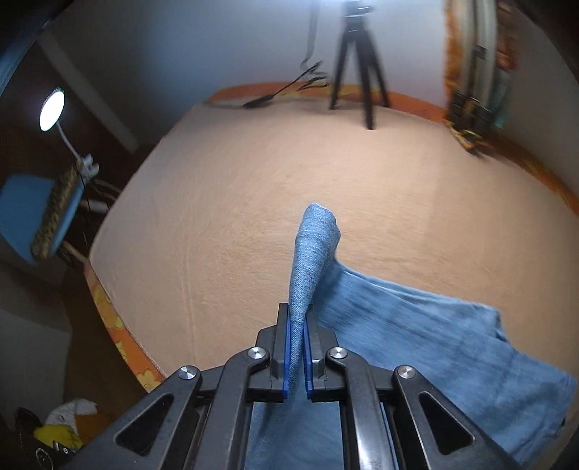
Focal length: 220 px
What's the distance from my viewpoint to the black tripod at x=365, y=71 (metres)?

0.243 metres

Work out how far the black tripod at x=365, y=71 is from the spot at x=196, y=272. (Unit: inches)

15.1 inches

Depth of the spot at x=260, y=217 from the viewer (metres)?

0.298 metres

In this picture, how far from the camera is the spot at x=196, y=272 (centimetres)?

28.8 centimetres

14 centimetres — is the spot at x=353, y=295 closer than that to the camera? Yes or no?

no

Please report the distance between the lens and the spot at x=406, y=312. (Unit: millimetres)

208 millimetres

